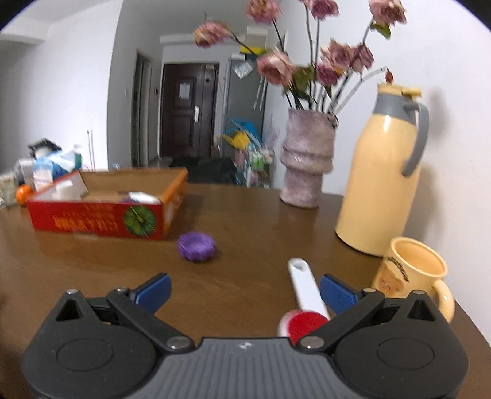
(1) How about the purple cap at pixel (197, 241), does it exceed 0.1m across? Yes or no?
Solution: No.
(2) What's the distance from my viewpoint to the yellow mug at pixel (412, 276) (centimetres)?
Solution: 20.6cm.
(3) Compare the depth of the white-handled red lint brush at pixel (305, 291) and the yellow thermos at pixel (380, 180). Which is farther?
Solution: The yellow thermos.
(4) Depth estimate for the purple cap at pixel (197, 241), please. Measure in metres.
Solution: 0.331m.
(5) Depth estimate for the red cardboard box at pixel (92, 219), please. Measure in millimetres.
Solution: 324mm.
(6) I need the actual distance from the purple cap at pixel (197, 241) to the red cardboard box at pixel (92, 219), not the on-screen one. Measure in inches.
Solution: 7.6in.
